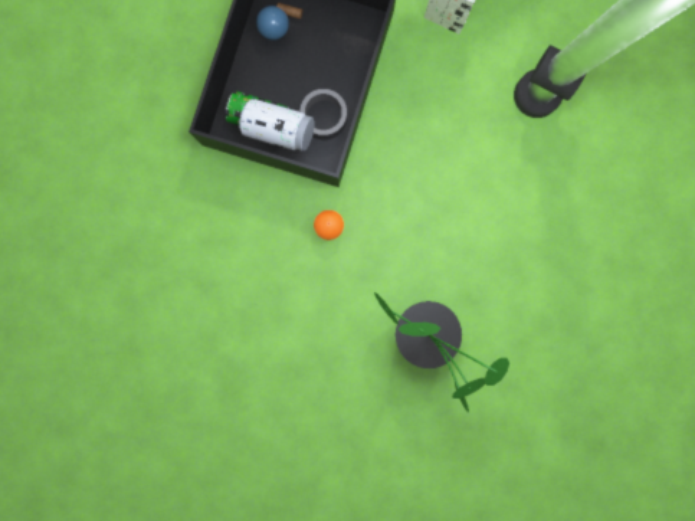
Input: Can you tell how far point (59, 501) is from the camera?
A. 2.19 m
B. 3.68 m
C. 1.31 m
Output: C
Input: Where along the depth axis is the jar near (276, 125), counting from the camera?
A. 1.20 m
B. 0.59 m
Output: A
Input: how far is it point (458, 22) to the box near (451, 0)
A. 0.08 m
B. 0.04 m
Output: A
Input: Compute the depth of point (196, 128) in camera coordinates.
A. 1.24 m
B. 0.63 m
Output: A
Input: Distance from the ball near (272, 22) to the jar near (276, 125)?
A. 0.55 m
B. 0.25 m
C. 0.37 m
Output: B
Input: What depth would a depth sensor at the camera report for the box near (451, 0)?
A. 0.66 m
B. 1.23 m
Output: B
